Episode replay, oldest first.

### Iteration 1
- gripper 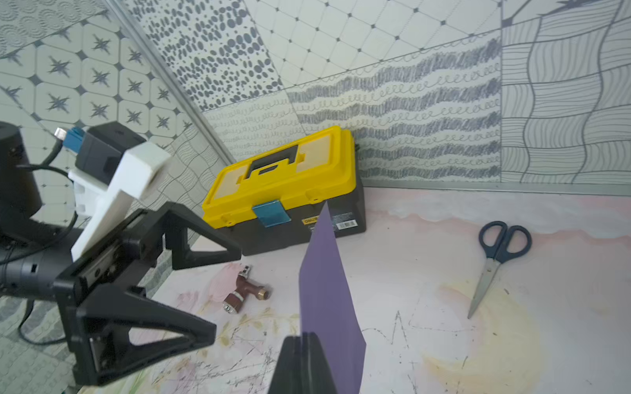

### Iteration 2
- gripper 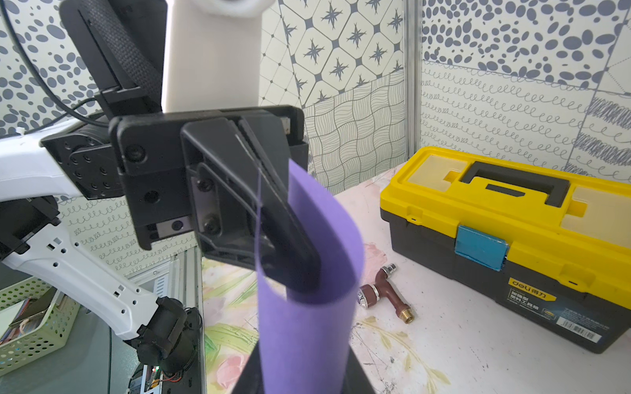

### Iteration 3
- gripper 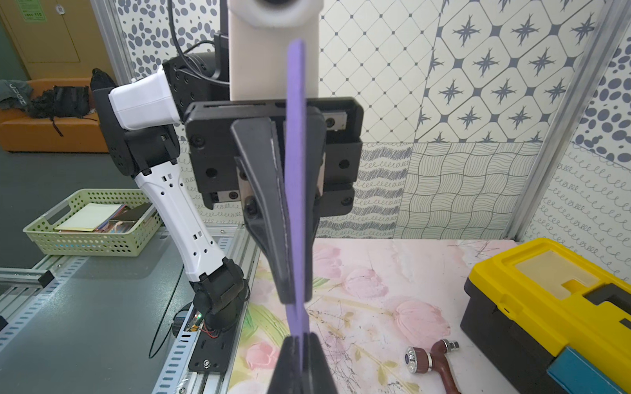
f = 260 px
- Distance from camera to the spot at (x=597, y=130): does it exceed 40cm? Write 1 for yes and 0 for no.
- 1
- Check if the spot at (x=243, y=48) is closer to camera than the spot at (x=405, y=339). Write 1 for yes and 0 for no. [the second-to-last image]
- 1
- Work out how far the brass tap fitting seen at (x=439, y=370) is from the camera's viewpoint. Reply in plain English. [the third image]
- The brass tap fitting seen at (x=439, y=370) sits 47.4cm from the camera.
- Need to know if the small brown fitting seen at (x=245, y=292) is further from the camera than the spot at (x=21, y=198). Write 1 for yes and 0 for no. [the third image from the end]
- 1
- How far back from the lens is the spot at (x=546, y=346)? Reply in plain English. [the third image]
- Along the camera's viewing axis, the spot at (x=546, y=346) is 39.1cm out.
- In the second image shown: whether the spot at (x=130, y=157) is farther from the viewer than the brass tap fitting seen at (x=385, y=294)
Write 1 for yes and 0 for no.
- 0
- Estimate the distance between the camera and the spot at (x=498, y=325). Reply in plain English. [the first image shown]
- Relative to the camera, the spot at (x=498, y=325) sits at a depth of 38.4cm.
